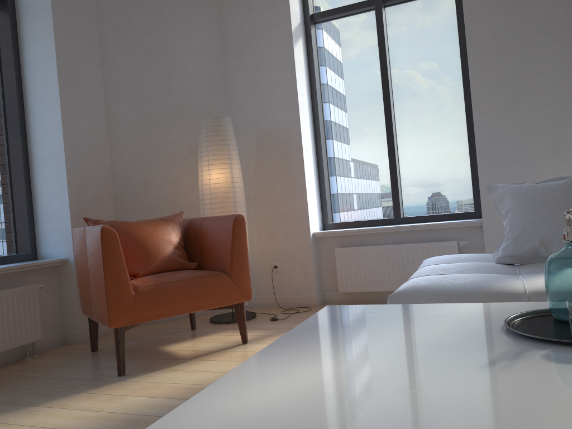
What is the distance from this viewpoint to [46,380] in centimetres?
264

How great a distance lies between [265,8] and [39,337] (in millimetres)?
3007

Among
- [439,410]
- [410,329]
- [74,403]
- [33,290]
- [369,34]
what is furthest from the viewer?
[369,34]

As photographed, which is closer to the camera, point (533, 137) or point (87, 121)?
point (533, 137)

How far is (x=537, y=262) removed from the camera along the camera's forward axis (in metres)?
2.34

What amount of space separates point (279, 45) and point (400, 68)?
3.39 ft

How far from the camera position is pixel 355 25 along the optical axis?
4.29m

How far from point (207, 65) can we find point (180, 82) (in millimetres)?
288

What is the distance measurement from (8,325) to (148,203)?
1.37 m

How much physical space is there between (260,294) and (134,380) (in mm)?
1790

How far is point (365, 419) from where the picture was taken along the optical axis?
73 centimetres

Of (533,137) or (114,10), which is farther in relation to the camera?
(114,10)

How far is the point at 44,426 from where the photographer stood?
1.99 metres

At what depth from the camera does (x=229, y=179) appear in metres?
3.69

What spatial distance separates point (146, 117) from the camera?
3.99m

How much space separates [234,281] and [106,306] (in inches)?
29.6

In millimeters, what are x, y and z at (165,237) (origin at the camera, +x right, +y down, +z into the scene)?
(-756, 145, 3095)

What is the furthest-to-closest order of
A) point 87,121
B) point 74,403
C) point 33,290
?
point 87,121 > point 33,290 > point 74,403

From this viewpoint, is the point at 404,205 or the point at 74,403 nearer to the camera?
the point at 74,403

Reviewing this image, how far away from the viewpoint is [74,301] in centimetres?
346

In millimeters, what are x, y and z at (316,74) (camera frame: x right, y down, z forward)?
(267, -1228, 4349)

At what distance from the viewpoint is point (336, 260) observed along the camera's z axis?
3979 millimetres

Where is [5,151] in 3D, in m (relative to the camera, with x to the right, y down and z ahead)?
(-2.01, -0.45, 3.55)
